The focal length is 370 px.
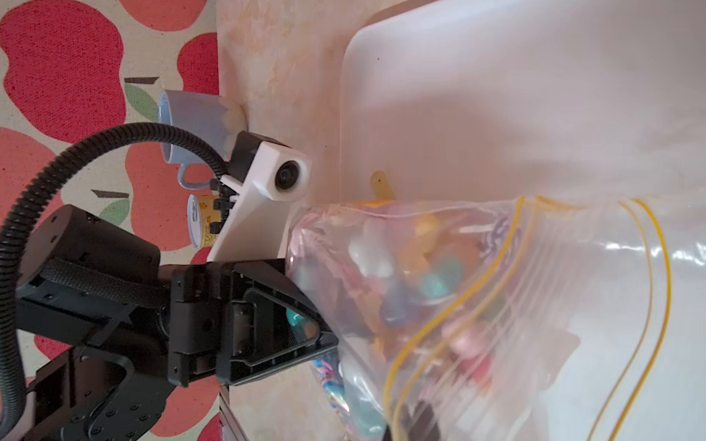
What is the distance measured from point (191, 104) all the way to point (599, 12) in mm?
478

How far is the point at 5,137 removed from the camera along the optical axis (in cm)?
57.1

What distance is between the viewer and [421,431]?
82 millimetres

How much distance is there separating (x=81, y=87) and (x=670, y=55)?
0.708 m

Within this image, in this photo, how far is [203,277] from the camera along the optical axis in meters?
0.222

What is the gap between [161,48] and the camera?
2.117ft

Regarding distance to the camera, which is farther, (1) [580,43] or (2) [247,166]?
(2) [247,166]

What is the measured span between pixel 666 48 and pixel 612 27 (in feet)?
0.081

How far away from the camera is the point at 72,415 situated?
24.4cm

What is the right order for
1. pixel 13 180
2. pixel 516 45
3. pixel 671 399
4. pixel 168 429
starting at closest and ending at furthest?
pixel 671 399 < pixel 516 45 < pixel 13 180 < pixel 168 429

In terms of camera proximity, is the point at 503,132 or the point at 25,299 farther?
the point at 25,299

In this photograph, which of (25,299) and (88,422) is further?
(88,422)

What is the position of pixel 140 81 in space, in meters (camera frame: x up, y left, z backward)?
(0.205, 0.326, -0.638)

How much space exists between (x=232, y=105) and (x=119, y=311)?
0.363 metres

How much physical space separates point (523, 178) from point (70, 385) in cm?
28.6

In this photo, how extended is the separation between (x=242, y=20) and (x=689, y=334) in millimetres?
577

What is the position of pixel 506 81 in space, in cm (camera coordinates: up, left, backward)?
(7.1, -8.5, -19.3)

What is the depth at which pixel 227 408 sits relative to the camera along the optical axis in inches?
29.61

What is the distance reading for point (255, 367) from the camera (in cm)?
21.2

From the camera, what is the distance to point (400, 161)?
274mm

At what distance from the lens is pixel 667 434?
14.1 cm

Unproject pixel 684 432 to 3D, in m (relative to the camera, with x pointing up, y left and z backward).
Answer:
(-0.082, -0.137, -0.136)

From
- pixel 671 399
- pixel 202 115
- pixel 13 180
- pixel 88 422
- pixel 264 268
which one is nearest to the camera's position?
pixel 671 399
